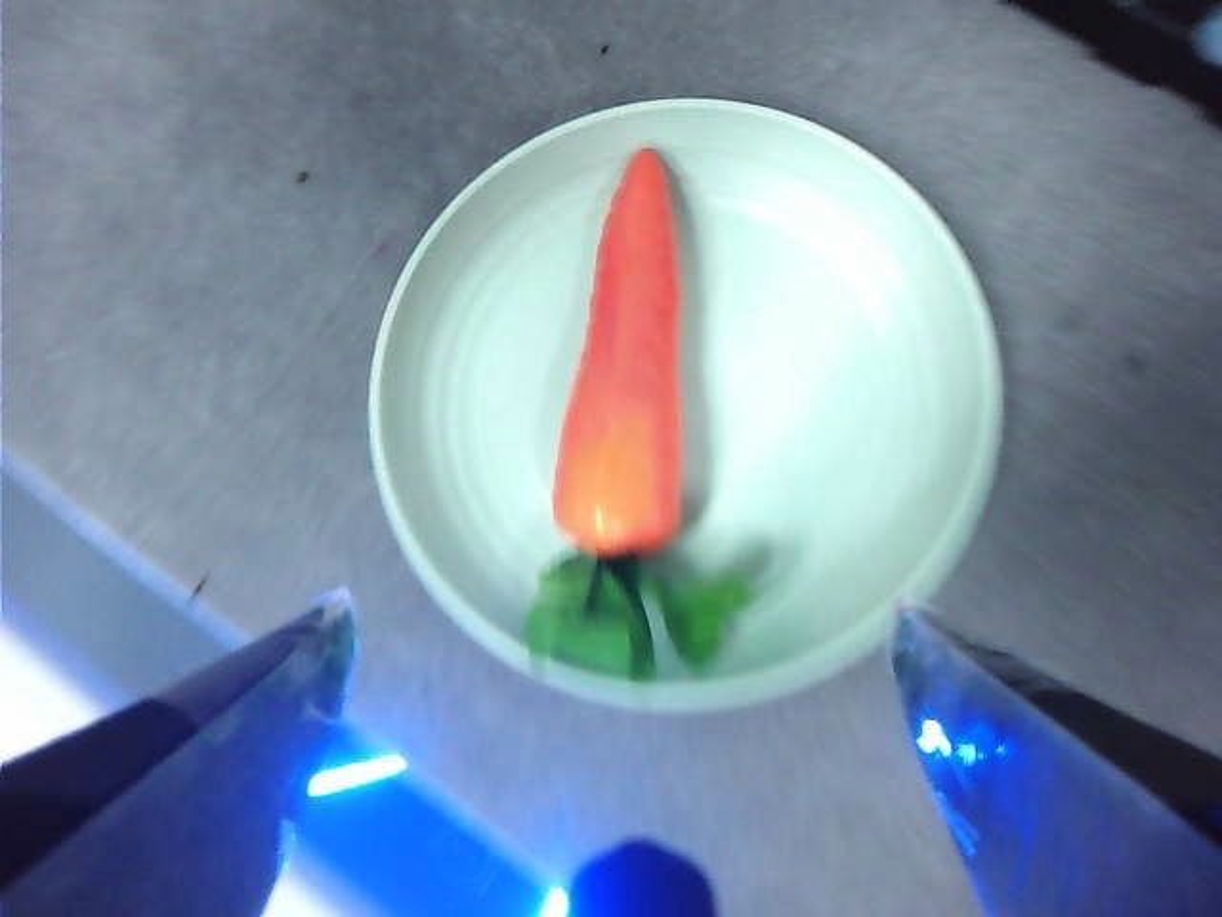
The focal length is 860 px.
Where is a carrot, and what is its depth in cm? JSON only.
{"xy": [621, 440], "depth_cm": 25.6}
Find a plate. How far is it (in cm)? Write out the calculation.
Position in the image: (842, 373)
Endpoints: (371, 405), (999, 405)
Apparent size = 999 − 371 = 628 px
Physical size ≈ 19.6 cm
Depth = focal length × physical size / apparent size = 860 × 19.6 / 628 = 26.8 cm
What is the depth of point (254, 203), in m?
0.323
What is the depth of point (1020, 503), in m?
0.281
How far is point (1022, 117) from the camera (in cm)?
29.8
